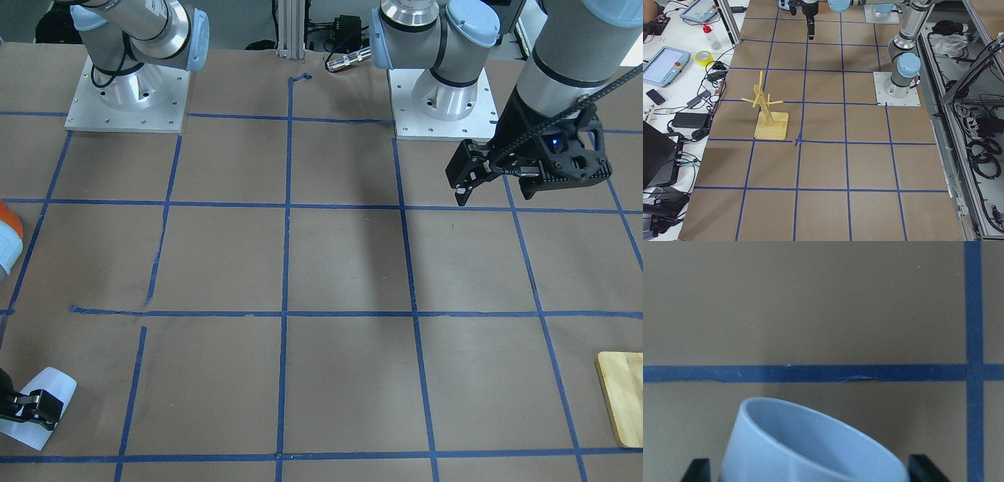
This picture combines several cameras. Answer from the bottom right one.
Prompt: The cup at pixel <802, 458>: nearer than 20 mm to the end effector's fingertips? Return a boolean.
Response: false

